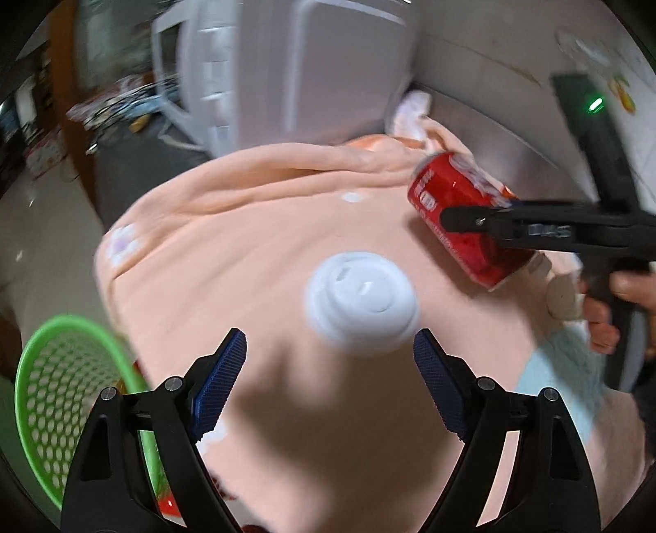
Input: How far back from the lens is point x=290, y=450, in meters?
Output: 0.127
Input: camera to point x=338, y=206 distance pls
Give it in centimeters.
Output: 26.6
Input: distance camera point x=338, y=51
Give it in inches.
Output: 7.8
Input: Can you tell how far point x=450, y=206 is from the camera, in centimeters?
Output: 16.7
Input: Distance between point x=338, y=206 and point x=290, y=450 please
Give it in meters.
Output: 0.230
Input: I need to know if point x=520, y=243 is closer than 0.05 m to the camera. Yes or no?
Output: No.
